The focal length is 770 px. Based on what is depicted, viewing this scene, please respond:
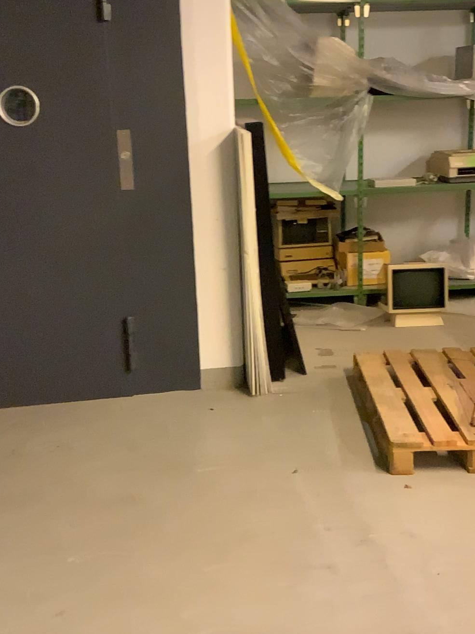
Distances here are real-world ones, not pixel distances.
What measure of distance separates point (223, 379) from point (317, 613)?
2037mm

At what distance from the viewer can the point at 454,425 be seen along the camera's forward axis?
3.31m

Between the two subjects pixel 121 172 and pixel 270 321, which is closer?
pixel 121 172

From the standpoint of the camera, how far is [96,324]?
411cm

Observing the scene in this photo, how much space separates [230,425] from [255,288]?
0.77m

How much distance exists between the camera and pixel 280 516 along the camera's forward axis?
9.68 feet

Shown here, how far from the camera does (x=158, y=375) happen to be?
4.23 m

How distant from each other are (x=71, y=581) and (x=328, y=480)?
1.11 meters

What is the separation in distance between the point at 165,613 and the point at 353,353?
227 cm

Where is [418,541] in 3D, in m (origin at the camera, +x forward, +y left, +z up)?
(2.72, -0.64, -0.79)

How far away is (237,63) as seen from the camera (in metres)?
3.87

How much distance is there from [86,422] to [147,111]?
1590 mm

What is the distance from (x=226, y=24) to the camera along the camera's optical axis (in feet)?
12.4

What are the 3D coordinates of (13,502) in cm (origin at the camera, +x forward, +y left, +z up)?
(316, 89, -74)

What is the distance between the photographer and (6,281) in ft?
13.1

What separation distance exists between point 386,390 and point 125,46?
2106mm

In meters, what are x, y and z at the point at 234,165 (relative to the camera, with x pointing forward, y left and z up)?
(3.96, 0.02, 0.79)

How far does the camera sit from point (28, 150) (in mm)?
3828

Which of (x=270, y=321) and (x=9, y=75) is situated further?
(x=270, y=321)

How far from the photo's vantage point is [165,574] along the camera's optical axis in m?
2.64
